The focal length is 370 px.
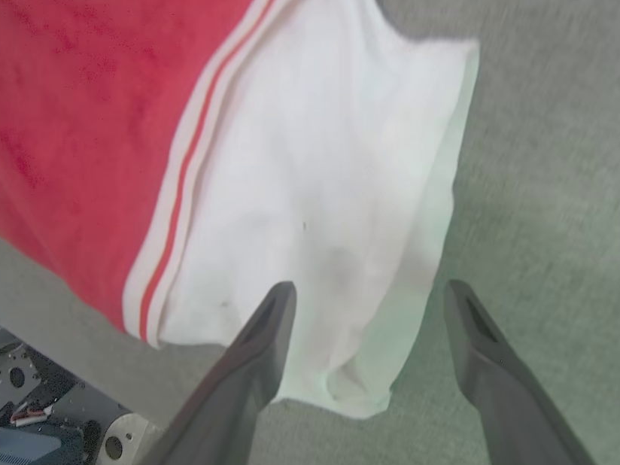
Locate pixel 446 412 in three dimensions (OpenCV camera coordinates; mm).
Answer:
(45, 60, 120)

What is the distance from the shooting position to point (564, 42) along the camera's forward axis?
0.10 m

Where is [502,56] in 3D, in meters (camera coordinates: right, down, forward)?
(0.057, -0.053, 0.104)

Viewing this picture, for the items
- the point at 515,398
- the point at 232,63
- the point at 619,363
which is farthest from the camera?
the point at 232,63

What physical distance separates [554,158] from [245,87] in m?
0.10

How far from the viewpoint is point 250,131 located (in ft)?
0.45

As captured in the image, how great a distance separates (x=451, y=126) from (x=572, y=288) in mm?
62

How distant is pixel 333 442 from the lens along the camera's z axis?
13.7 cm

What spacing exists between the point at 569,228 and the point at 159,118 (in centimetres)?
14.9

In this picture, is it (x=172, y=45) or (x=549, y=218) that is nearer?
(x=549, y=218)

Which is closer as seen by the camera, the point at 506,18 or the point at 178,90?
the point at 506,18

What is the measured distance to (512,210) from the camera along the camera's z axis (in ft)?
0.35

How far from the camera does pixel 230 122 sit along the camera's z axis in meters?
0.14

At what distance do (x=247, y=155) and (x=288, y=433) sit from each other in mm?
105

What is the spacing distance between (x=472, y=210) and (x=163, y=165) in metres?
0.11

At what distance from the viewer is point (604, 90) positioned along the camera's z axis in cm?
9.5

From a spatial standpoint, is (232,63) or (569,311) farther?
(232,63)

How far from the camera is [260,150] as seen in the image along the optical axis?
5.42 inches

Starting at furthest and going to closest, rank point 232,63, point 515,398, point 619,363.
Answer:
1. point 232,63
2. point 619,363
3. point 515,398

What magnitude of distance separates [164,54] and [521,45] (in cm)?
12.6

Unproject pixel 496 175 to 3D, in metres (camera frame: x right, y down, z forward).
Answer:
(0.057, -0.017, 0.108)

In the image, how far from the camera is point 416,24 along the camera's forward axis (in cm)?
11.2

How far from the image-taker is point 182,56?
14.5cm
